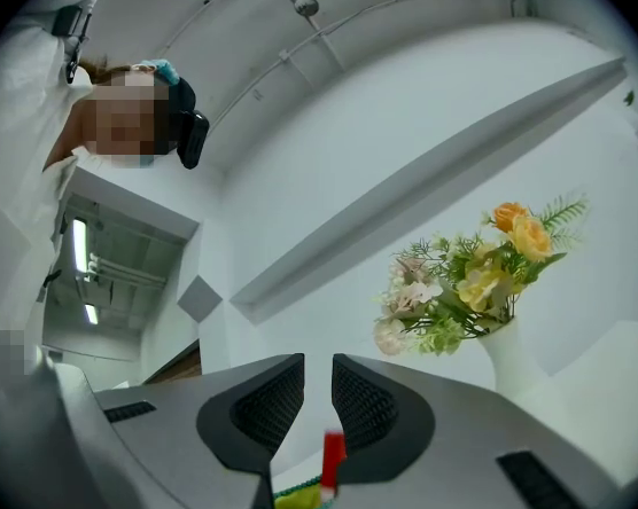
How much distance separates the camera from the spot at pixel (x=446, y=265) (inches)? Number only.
7.4
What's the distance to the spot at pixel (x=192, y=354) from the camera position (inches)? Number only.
49.4
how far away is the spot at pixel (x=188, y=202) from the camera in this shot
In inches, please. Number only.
45.3
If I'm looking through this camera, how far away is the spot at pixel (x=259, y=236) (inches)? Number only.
34.5
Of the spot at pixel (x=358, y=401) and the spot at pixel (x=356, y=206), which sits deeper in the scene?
spot at pixel (x=356, y=206)
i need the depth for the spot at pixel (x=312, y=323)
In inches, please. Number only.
27.6
